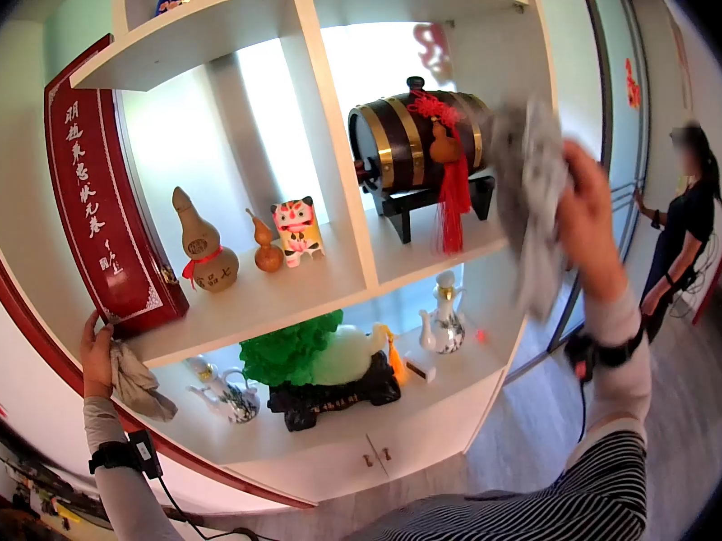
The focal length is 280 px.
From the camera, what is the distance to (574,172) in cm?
16.9

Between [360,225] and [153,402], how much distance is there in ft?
1.317

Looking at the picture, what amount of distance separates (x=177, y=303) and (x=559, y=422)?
71.21 inches

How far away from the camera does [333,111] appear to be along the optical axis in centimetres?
22.7

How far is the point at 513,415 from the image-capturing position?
128.2cm

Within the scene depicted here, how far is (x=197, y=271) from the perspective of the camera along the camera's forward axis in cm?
37.6

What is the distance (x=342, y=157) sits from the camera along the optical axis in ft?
0.829

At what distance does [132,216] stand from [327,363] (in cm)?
42.4

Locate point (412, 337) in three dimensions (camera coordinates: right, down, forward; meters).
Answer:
(0.154, 0.200, 0.803)

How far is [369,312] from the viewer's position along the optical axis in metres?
0.725

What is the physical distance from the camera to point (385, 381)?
601 mm

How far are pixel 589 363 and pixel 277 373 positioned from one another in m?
0.493

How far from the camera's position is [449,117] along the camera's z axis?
1.003 feet

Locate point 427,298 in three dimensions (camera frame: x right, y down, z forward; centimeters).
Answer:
(18.8, 7.9, 77.2)

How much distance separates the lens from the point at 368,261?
331 millimetres

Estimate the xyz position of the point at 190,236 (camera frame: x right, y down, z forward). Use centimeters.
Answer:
(-25.1, -5.2, 35.2)

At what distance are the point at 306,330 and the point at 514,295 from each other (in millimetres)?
350
